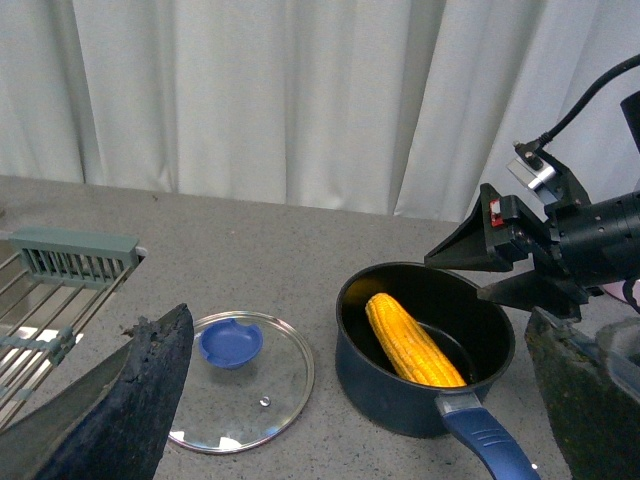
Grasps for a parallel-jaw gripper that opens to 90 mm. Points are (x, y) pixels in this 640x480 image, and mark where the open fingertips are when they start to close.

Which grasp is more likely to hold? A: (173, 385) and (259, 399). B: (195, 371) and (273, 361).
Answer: B

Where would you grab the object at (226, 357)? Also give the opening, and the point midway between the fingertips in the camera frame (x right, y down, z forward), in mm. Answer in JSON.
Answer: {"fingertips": [[193, 367], [274, 355]], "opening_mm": 80, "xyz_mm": [-85, 115, 399]}

